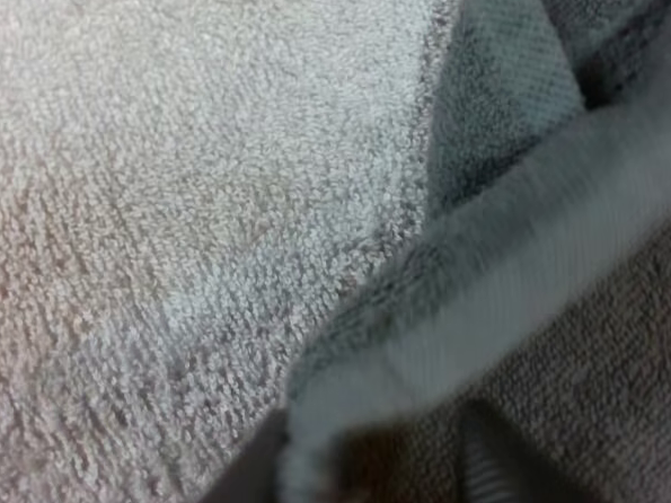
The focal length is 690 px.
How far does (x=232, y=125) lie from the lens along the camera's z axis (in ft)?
0.554

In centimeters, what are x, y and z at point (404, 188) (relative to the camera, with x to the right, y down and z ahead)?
(1.7, -1.5, 16.9)

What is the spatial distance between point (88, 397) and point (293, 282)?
0.053 m

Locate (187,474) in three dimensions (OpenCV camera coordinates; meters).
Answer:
(-0.033, 0.050, 0.156)

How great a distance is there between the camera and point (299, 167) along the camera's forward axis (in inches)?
6.67

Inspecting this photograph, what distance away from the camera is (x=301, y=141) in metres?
0.170

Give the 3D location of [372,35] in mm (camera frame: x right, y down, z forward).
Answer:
(9, -55, 176)

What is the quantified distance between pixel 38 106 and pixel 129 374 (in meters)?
0.066

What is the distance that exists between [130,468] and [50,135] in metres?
0.079

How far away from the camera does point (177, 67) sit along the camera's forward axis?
169mm

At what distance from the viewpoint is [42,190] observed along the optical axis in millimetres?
161

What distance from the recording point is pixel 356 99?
0.569ft

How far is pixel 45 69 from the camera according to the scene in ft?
0.541

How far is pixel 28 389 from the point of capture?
0.155m

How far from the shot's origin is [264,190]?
0.168 m

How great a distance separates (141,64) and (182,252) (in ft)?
0.151

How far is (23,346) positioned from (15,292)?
1.2 cm

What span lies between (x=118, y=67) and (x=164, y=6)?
1.9 cm
